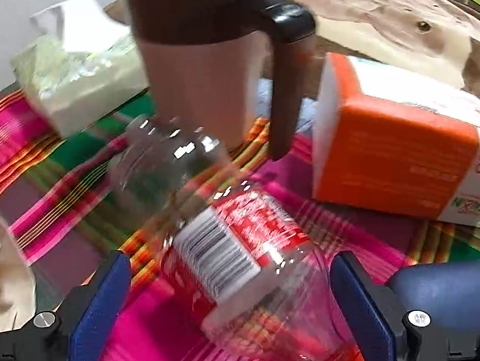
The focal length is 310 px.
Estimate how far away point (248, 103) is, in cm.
20.0
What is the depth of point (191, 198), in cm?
12.5
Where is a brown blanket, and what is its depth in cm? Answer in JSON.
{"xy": [413, 33], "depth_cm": 58.5}
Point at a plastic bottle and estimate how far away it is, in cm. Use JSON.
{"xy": [250, 275], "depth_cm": 10.5}
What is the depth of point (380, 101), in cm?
15.4
